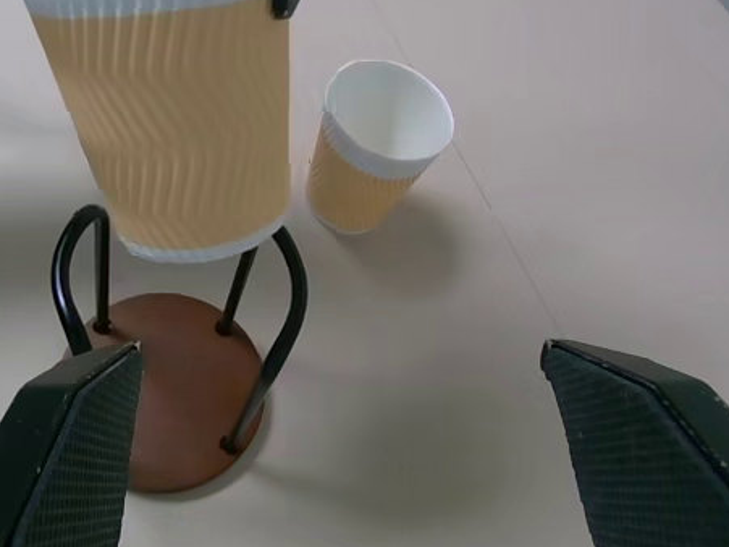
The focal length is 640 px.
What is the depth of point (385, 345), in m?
0.369
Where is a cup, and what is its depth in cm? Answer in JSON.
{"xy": [387, 123], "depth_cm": 36.6}
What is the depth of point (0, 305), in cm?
33.2
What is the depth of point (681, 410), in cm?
7.2
